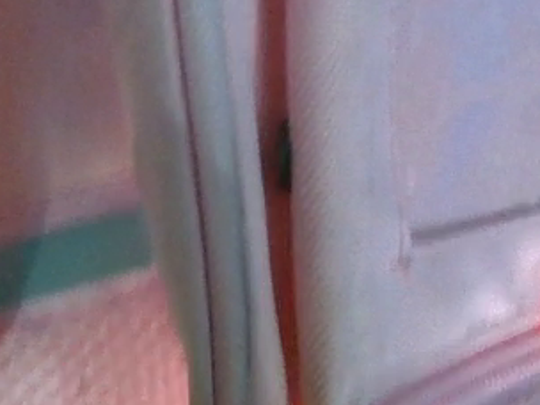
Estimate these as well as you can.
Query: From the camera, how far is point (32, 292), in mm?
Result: 120 mm
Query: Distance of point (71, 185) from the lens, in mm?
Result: 124 mm
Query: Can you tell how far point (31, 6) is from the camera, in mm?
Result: 118 mm
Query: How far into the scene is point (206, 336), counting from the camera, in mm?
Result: 103 mm
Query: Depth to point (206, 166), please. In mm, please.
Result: 109 mm
